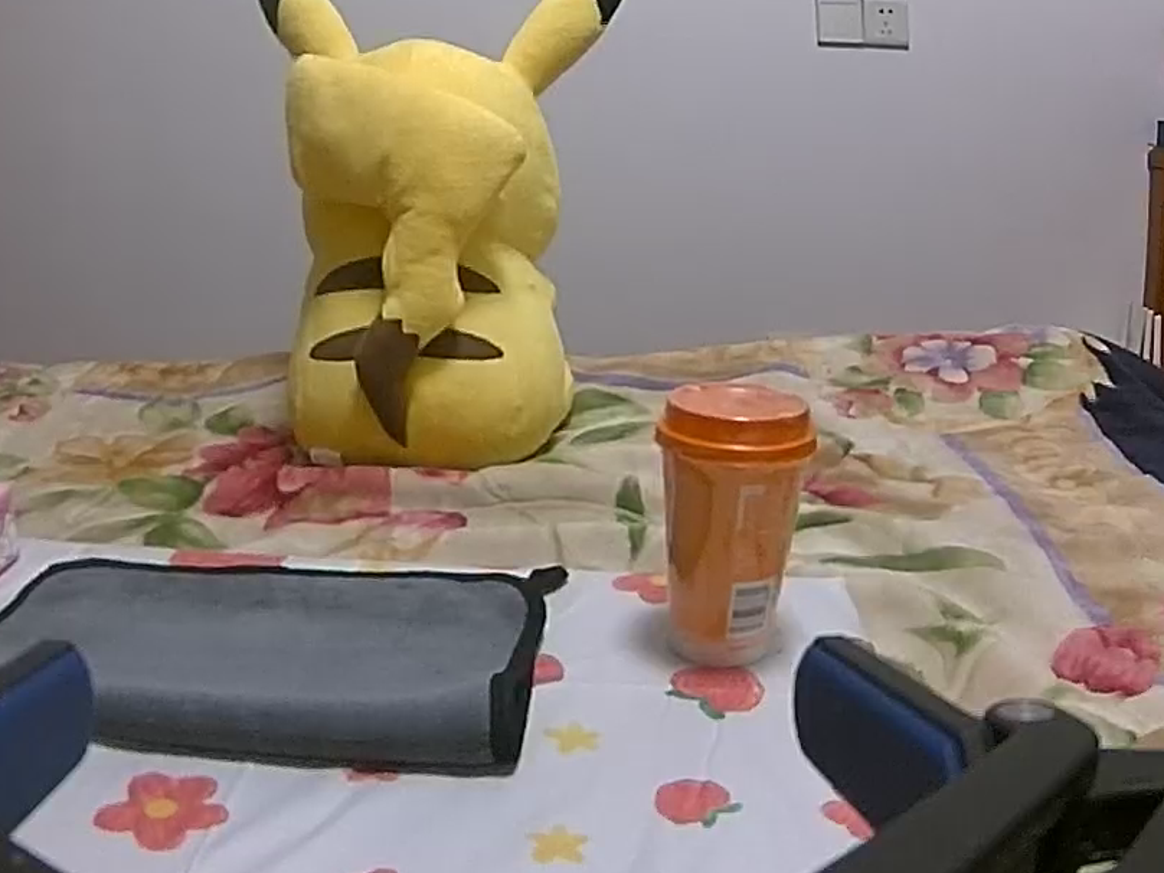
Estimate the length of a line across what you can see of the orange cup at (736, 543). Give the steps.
True span ≈ 14.1 cm
Endpoints: (736, 385), (736, 663)
Apparent span = 663 - 385 = 278 px
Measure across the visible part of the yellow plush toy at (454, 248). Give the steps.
True span ≈ 35.0 cm
Endpoints: (445, 45), (464, 467)
Apparent span = sqrt((464 - 445)^2 + (467 - 45)^2) = 422 px
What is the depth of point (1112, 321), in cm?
172.5
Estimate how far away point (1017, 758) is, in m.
0.075
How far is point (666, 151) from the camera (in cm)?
175.5
